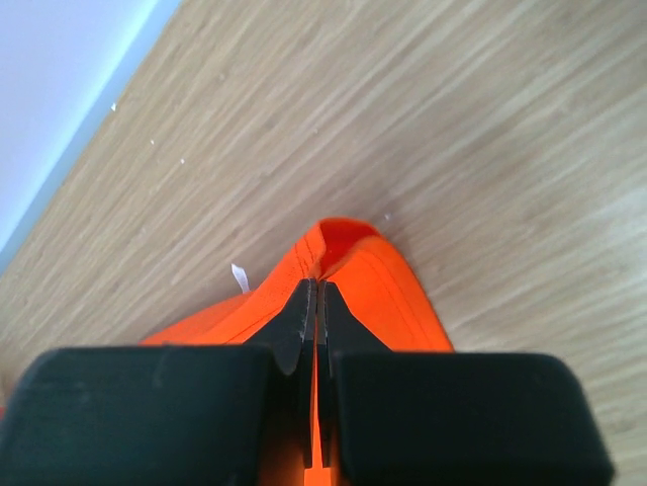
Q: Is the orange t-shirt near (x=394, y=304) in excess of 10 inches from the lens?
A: No.
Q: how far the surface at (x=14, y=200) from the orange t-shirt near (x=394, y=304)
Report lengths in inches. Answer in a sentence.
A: The distance is about 17.0 inches.
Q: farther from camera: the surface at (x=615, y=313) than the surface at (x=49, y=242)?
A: No.
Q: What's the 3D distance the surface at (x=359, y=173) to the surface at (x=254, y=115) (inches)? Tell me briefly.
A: Best guess: 3.3 inches.
